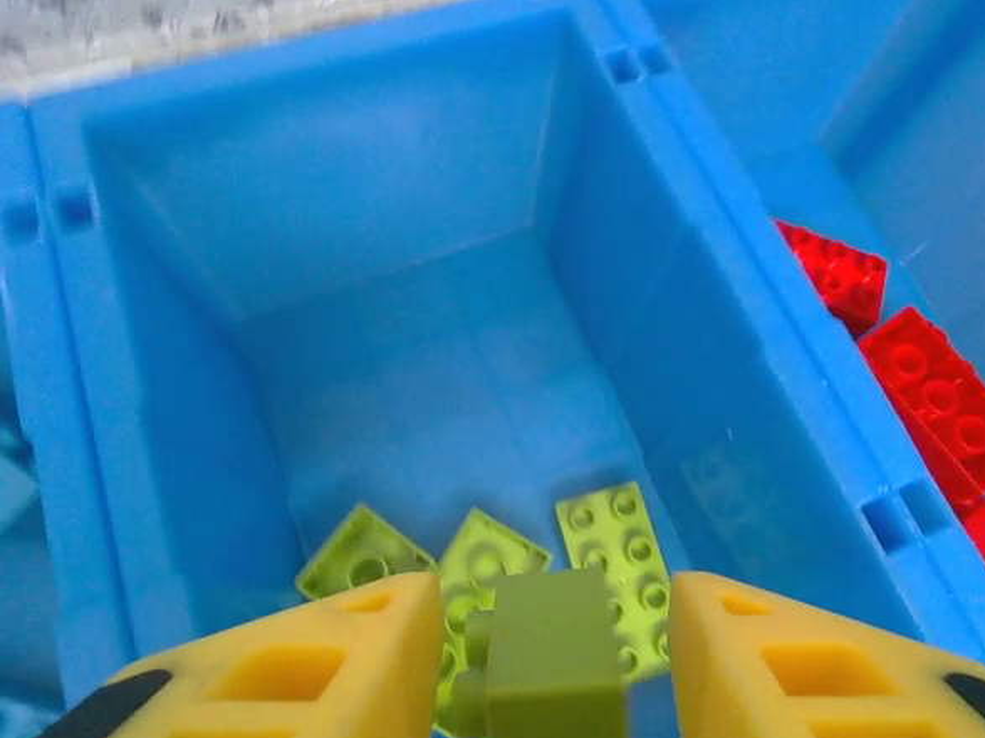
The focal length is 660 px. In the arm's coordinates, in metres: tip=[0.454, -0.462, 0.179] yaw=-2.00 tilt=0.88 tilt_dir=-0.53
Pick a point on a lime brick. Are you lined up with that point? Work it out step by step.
Lime brick: pixel (552, 663)
Going straight down, the gripper lands at: (550, 611)
Gap right in the image ≈ 0.000 m
Gap up in the image ≈ -0.007 m
Image right, in the arm's axes = (cos(yaw), sin(yaw)) = (cos(-2.00), sin(-2.00)) = (-0.416, -0.909)
Image up, in the arm's axes = (-sin(yaw), cos(yaw)) = (0.909, -0.416)
Move = gap right × image right + gap up × image up = 0.000 × (-0.416, -0.909) + (-0.007) × (0.909, -0.416) = (-0.006, 0.003) m
New position = tip + move = (0.454, -0.462) + (-0.006, 0.003) = (0.448, -0.459) m
Length of the move = √((-0.006)² + 0.003²) = 0.007 m
Lined up (within 0.02 m)? 0.007 < 0.02, so yes
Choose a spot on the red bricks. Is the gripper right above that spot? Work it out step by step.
Red bricks: pixel (940, 403)
Going straight down, the gripper lands at: (550, 611)
Gap right in the image ≈ 0.153 m
Gap up in the image ≈ 0.078 m
Image right, in the arm's axes = (cos(yaw), sin(yaw)) = (cos(-2.00), sin(-2.00)) = (-0.416, -0.909)
Image up, in the arm's axes = (-sin(yaw), cos(yaw)) = (0.909, -0.416)
Move = gap right × image right + gap up × image up = 0.153 × (-0.416, -0.909) + 0.078 × (0.909, -0.416) = (0.007, -0.172) m
New position = tip + move = (0.454, -0.462) + (0.007, -0.172) = (0.461, -0.634) m
Length of the move = √(0.007² + (-0.172)²) = 0.172 m
Lined up (within 0.02 m)? 0.172 ≥ 0.02, so no
